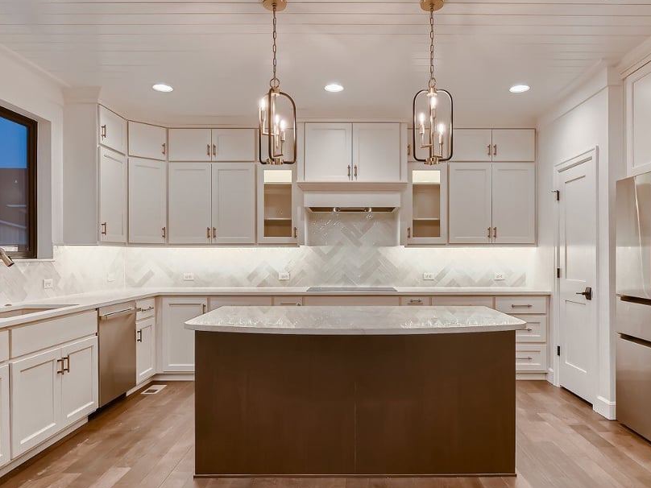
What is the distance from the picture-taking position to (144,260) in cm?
557

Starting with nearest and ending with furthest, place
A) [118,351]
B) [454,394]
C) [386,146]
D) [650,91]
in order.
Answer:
[454,394] < [650,91] < [118,351] < [386,146]

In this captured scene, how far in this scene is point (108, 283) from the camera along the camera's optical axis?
5.14 m

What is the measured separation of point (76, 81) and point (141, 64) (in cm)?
80

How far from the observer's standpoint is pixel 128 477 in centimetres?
286

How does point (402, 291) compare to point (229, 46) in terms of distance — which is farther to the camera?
point (402, 291)

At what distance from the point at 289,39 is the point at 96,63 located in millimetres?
1559

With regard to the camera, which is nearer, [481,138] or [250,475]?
[250,475]

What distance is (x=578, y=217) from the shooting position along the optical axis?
13.6 ft

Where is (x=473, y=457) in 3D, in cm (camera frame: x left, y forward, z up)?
(-84, 274, -121)

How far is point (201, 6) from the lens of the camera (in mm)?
2925

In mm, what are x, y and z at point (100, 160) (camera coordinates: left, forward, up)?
(1972, 4508, 731)

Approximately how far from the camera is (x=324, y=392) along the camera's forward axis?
2.80 m

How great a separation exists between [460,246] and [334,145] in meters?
1.70

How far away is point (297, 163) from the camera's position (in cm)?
508

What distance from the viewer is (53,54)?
3694 millimetres

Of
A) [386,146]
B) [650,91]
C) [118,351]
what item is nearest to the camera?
[650,91]

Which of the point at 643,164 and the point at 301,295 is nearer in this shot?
the point at 643,164

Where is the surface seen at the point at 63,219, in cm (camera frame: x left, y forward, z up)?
(226, 444, 21)

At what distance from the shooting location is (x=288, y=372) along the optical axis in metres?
2.82

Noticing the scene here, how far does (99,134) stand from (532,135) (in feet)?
14.0

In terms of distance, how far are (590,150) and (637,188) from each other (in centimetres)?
79

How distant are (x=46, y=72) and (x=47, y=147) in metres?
0.60
